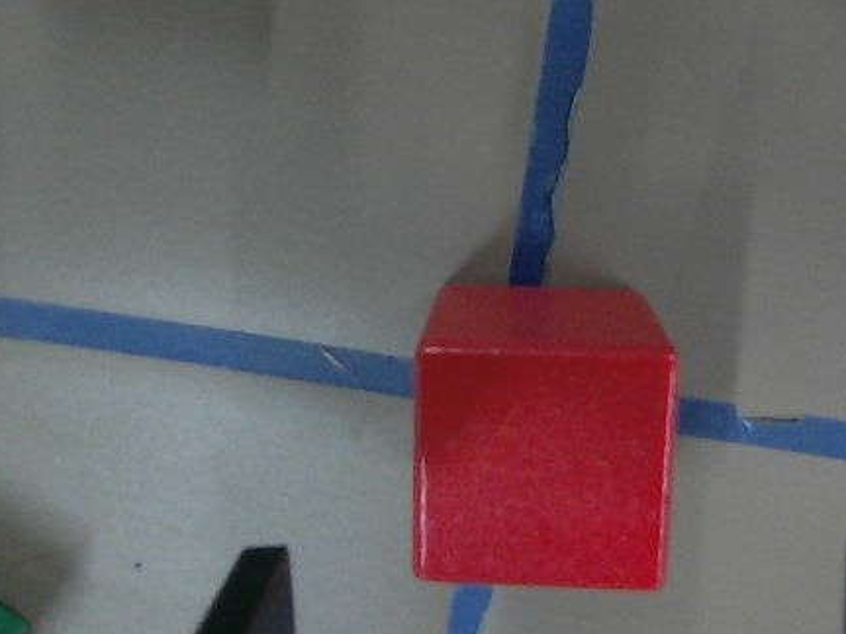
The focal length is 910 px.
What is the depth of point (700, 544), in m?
0.228
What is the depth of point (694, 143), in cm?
20.9
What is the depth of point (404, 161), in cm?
21.2
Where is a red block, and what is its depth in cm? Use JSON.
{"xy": [545, 417], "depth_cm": 16.9}
